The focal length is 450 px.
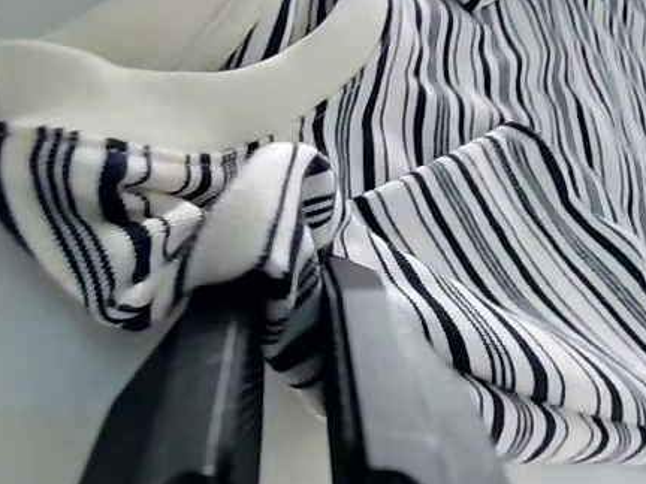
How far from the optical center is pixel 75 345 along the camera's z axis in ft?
0.29

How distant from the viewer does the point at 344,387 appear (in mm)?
61

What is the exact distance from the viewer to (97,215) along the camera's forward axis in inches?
3.55

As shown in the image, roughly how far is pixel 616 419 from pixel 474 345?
0.209ft

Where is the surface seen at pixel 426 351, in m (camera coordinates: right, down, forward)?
(0.015, 0.016, 0.066)

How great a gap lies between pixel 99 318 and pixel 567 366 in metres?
0.13

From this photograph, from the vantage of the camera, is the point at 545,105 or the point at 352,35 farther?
the point at 545,105

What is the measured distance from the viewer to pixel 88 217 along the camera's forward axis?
0.09 m

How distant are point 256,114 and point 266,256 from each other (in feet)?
0.20

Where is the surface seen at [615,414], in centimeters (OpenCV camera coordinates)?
(9.1, 5.4, 14.7)

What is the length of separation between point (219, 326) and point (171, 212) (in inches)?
1.45

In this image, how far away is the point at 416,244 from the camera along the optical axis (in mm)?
139

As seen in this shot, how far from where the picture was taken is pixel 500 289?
0.15 meters

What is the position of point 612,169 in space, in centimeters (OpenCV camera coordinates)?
(13.4, -3.4, 21.7)

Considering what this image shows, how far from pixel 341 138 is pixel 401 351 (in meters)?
0.09

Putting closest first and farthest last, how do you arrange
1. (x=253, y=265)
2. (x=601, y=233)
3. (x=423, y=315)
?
(x=253, y=265)
(x=423, y=315)
(x=601, y=233)

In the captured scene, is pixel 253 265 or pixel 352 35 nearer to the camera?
pixel 253 265

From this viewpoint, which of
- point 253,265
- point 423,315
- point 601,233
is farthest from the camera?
point 601,233

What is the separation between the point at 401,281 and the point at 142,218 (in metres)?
0.07

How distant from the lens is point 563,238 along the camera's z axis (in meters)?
0.17

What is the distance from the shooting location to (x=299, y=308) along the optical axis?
77mm

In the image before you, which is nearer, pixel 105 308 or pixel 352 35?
pixel 105 308

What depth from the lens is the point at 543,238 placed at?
16.6cm
